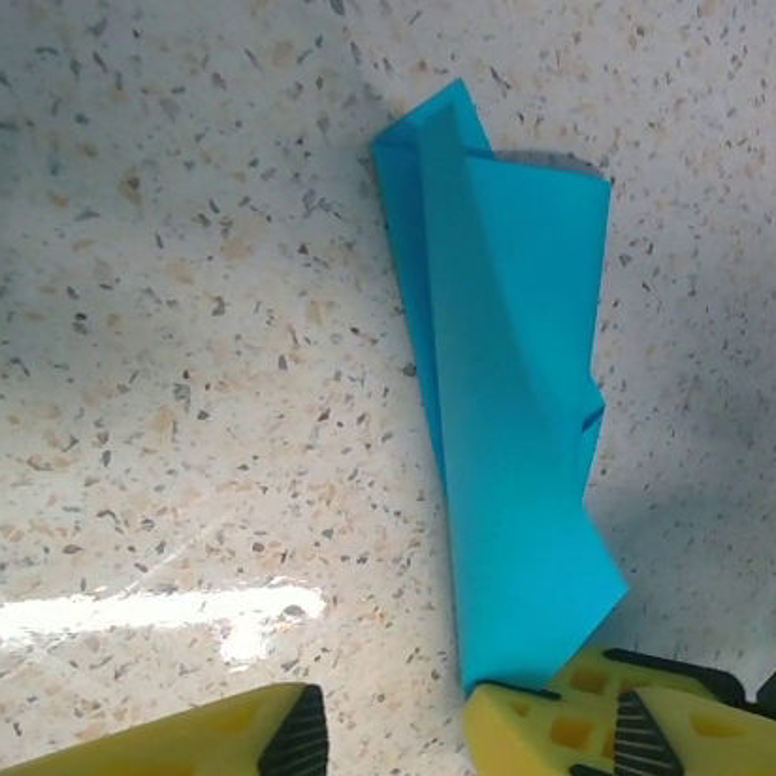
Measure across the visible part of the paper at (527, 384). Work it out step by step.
Real size ≈ 12.5 cm
Endpoints: (485, 135), (573, 652)
Apparent size = √((573 - 485)² + (652 - 135)²) = 524 px
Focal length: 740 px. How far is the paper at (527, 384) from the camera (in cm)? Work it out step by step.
Depth = focal length × real size / apparent size = 740 × 12.5 / 524 = 17.7 cm
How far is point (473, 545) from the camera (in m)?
0.176
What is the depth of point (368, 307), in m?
0.158
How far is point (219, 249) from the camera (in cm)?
13.7
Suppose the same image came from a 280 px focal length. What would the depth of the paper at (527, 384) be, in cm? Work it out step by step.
Depth = focal length × real size / apparent size = 280 × 12.5 / 524 = 6.7 cm
